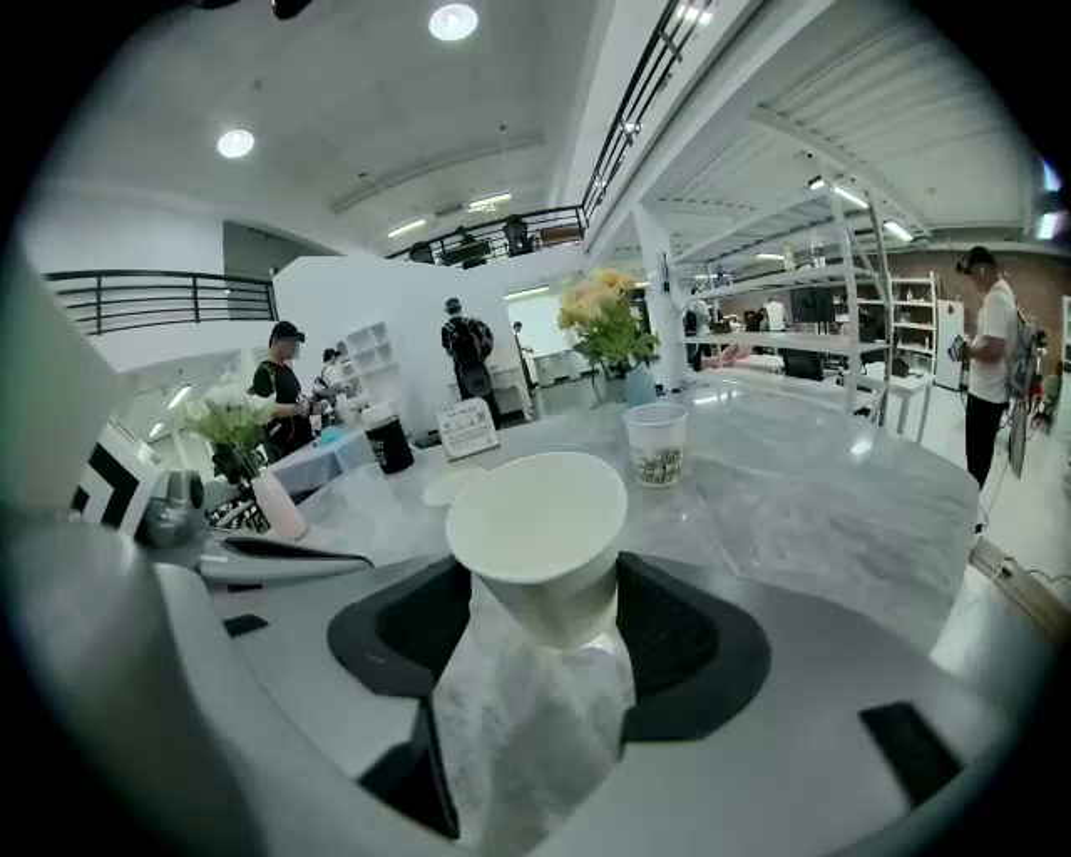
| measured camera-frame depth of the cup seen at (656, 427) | 10 in. |
